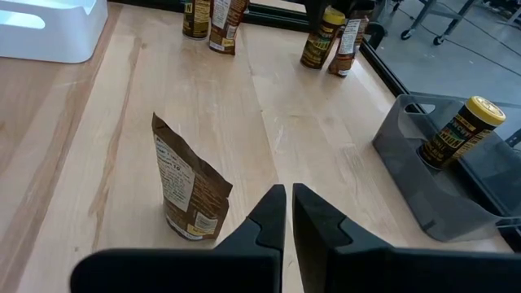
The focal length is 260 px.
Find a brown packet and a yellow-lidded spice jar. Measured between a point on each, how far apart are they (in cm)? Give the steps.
Brown packet: pixel (196, 188), depth ≈ 19.6 cm
Yellow-lidded spice jar: pixel (480, 116), depth ≈ 34.9 cm
Offset across the image ≈ 34.9 cm
Depth offset = 34.9 − 19.6 = 15.3 cm
Straight-line distance = √(offset across the image² + depth offset²) = √(34.9² + 15.3²) = 38.1 cm
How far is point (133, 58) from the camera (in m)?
0.417
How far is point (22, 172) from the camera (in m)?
0.257
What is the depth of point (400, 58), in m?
2.883
